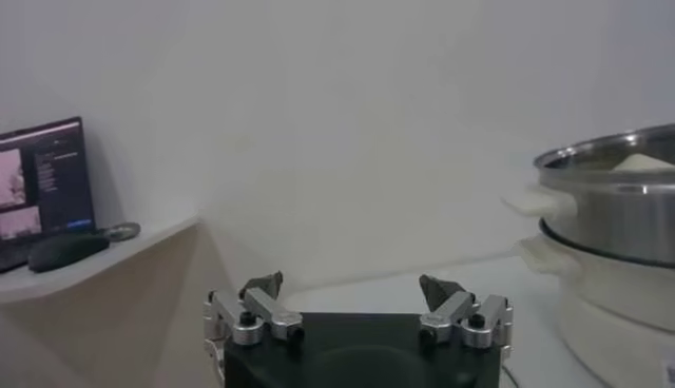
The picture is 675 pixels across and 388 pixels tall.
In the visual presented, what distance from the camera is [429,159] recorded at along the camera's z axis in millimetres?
653

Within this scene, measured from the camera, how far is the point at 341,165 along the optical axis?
680 millimetres

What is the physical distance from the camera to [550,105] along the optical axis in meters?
0.611

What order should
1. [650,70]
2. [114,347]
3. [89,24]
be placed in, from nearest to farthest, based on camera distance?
[650,70]
[89,24]
[114,347]

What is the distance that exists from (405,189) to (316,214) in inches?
7.19

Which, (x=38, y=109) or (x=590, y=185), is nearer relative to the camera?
(x=590, y=185)

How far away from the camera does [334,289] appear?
0.685 metres

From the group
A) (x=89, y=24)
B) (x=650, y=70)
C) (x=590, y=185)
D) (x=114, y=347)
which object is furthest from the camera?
(x=114, y=347)

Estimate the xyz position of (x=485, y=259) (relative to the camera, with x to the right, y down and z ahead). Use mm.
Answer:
(282, 114, 660)

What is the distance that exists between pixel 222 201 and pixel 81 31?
0.465 m

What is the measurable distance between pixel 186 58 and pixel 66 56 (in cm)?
28.0

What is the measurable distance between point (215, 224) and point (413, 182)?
1.388 feet

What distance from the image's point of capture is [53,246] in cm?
49.3

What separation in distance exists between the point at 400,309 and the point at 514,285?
183 millimetres

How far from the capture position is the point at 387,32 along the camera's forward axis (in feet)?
2.062

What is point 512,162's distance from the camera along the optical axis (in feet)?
2.077

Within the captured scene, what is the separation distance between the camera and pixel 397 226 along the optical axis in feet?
2.238

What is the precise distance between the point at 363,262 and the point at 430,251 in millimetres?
135

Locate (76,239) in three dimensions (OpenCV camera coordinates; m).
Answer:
(-0.389, 0.060, 0.514)

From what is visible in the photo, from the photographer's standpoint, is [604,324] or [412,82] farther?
[412,82]

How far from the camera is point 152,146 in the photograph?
74.0 centimetres

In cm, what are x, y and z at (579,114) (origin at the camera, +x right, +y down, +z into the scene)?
(42.7, -15.0, 60.8)
